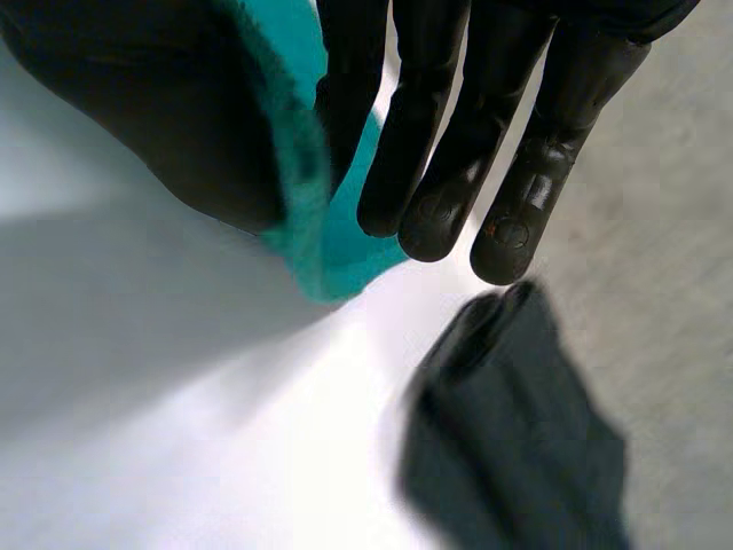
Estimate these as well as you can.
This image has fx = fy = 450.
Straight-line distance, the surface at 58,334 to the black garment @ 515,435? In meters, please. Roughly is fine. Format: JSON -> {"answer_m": 0.23}
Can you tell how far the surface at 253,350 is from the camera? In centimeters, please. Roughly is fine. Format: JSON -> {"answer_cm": 21}
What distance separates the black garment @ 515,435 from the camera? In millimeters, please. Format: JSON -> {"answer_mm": 262}
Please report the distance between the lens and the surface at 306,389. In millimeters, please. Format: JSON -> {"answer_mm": 227}
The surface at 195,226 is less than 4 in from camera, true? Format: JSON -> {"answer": false}
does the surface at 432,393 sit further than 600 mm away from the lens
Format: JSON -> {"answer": false}
